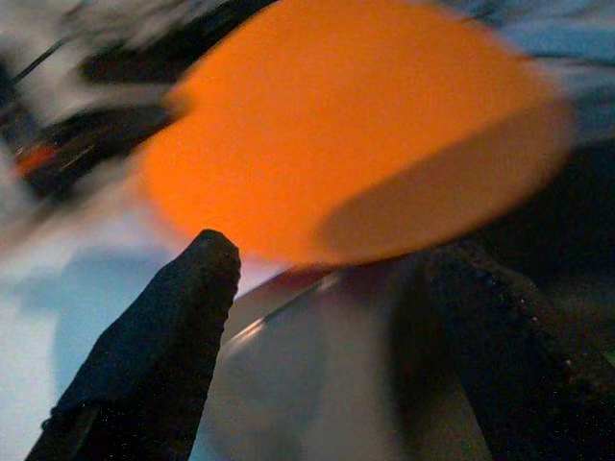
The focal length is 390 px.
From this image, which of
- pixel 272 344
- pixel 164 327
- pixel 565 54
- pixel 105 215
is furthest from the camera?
pixel 565 54

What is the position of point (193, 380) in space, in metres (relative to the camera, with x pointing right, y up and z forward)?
(-0.020, -0.028, 0.070)

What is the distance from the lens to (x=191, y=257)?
8.4cm

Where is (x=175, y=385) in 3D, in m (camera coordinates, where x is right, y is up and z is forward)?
(-0.021, -0.026, 0.063)

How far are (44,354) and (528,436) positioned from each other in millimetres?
195

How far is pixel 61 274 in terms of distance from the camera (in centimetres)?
22.2

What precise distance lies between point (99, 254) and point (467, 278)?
216 millimetres

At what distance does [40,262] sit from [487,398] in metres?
0.254

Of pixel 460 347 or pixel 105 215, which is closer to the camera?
pixel 460 347

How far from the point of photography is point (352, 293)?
177 millimetres

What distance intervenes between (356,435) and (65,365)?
0.131 m

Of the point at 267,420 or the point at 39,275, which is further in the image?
the point at 39,275

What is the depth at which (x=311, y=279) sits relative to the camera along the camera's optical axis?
18.5 centimetres

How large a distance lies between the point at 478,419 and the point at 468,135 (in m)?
0.155

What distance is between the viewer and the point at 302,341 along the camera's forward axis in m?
0.162

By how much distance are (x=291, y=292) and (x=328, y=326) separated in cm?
2.5

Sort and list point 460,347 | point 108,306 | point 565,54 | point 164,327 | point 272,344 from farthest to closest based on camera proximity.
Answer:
point 565,54 > point 108,306 > point 272,344 > point 460,347 > point 164,327

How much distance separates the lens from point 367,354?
6.21 inches

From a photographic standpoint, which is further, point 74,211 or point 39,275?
point 74,211

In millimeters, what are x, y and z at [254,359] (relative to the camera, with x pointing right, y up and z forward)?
(-20, -54, 157)

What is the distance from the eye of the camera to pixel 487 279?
77 mm

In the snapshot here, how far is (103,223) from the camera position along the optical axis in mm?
253

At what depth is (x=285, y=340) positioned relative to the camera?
16.3 cm
